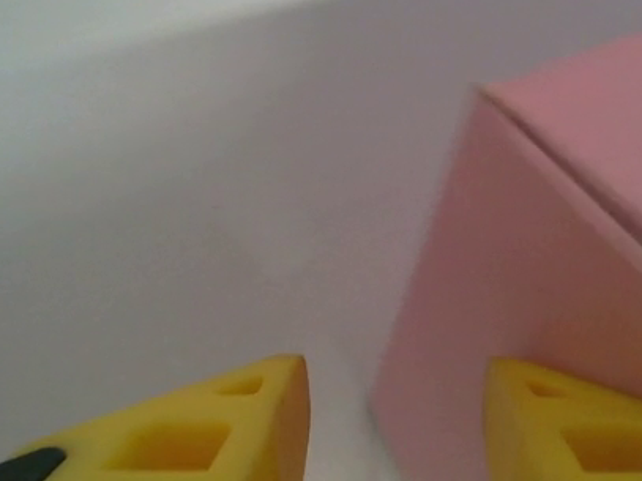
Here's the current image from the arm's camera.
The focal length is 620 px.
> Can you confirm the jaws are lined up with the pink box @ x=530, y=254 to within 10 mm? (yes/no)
no
